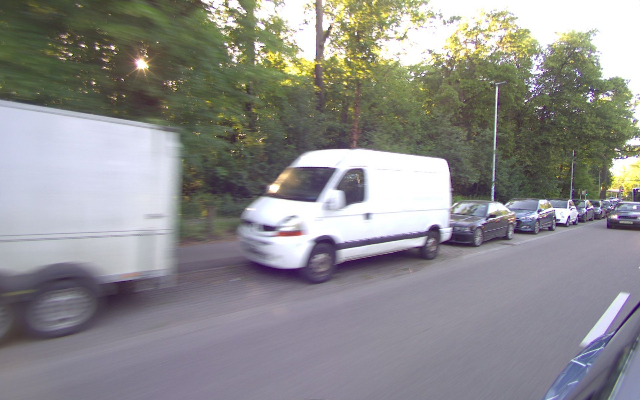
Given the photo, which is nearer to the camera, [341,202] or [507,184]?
[341,202]

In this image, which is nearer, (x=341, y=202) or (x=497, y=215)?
(x=341, y=202)

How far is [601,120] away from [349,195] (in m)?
32.4

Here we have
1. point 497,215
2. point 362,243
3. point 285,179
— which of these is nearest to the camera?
point 362,243

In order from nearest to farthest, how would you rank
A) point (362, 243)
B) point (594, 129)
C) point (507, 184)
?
point (362, 243) → point (507, 184) → point (594, 129)

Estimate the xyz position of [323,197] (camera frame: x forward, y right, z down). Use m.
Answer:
(5.82, 0.14, 0.03)

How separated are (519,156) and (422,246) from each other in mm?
27118

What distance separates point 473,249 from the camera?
9.40m

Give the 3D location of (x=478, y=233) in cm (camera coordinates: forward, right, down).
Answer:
(1011, 499, 110)

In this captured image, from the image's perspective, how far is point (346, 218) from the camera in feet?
20.0

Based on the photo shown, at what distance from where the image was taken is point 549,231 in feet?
47.1

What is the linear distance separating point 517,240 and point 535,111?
31259mm

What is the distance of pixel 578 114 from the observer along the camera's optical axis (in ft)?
94.1

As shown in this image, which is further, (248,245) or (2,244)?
(248,245)

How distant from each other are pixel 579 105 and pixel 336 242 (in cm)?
3785

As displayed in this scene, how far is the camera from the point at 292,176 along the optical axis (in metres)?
6.70

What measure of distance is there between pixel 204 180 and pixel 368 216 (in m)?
13.9

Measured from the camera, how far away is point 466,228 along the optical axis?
984cm

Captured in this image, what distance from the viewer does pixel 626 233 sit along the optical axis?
14.1 meters

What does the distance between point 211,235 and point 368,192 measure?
474 centimetres

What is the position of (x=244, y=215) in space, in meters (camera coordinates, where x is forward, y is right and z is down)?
(6.46, -1.39, 0.36)

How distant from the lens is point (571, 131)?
93.5 feet

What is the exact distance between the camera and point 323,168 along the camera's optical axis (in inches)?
247
